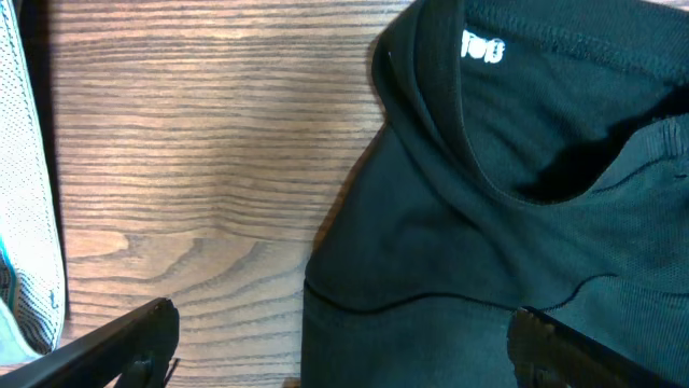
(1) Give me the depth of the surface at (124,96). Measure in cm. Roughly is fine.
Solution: 15 centimeters
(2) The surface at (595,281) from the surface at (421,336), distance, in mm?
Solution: 82 millimeters
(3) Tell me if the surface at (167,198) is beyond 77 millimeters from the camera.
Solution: yep
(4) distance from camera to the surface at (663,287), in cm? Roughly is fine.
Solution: 15 centimeters
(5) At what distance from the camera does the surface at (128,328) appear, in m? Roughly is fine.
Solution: 0.07 meters
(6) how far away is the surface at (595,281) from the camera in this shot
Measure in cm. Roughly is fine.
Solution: 16 centimeters
